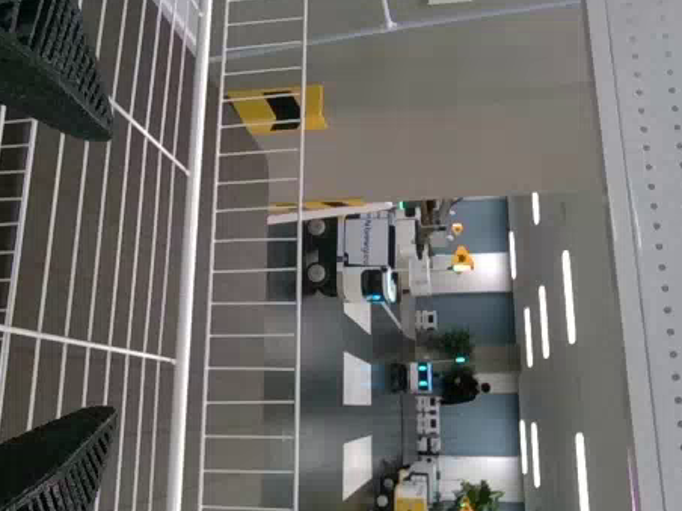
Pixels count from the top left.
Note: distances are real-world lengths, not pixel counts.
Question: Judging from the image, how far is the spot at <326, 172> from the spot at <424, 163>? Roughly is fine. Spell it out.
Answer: thirty-four centimetres

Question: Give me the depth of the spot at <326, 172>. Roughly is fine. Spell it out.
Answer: two hundred eight centimetres

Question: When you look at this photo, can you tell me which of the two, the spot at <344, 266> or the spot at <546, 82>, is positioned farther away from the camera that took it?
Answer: the spot at <344, 266>

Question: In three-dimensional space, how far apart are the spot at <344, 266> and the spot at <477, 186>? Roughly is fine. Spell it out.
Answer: two hundred forty-nine centimetres

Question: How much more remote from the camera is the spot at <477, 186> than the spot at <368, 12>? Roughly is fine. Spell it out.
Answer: forty-six centimetres

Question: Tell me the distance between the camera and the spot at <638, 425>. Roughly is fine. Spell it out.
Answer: forty-one centimetres

